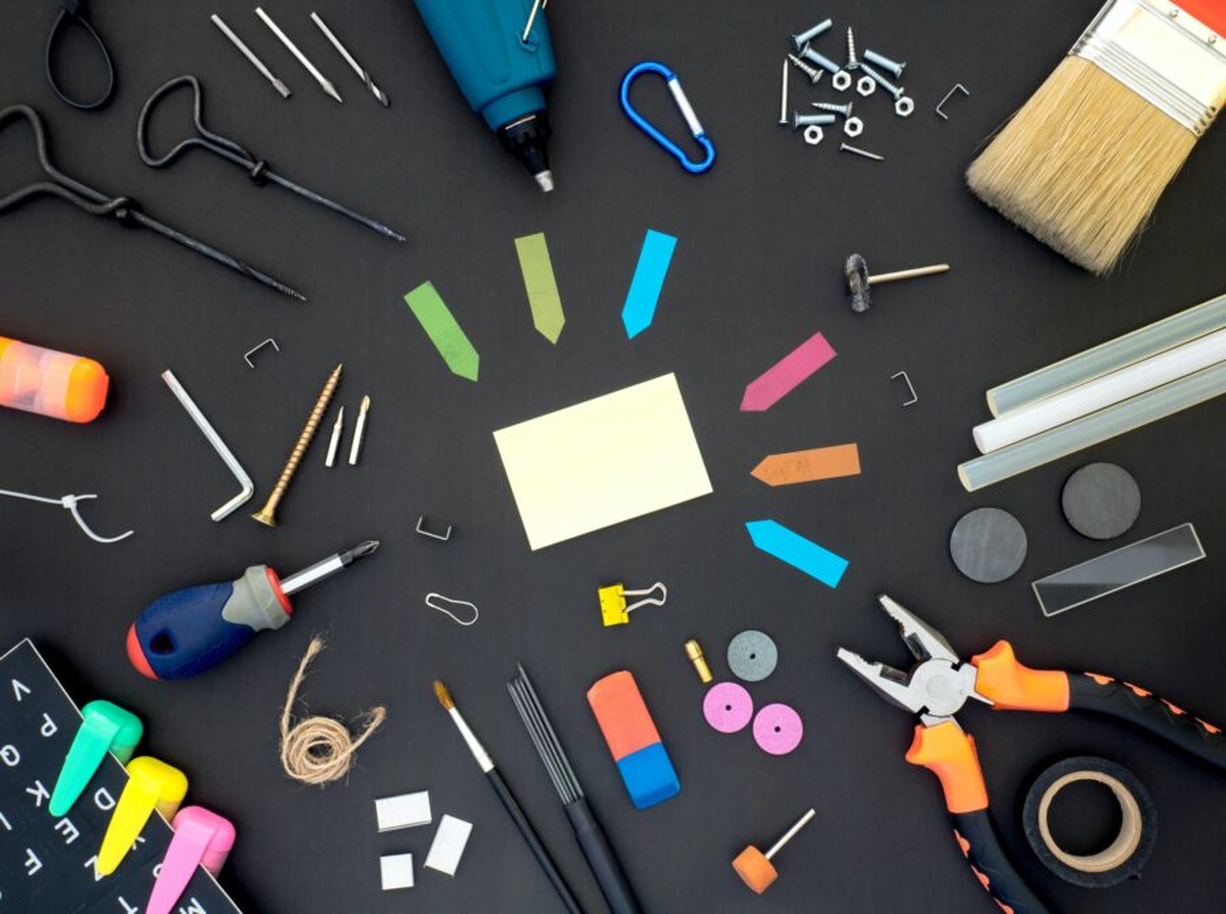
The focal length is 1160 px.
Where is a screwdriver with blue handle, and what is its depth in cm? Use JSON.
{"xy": [221, 616], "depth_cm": 45.3}
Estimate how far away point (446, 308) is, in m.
0.475
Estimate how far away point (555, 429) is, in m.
0.475
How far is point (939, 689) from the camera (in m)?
0.454
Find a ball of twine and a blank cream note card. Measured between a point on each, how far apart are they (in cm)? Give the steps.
Ball of twine: pixel (320, 734), depth ≈ 46.7 cm
Blank cream note card: pixel (604, 462), depth ≈ 47.5 cm
Gap in the image plane ≈ 15.8 cm
Depth gap = 47.5 - 46.7 = 0.8 cm
Total distance = √(gap in the image plane² + depth gap²) = √(15.8² + 0.8²) = 15.8 cm
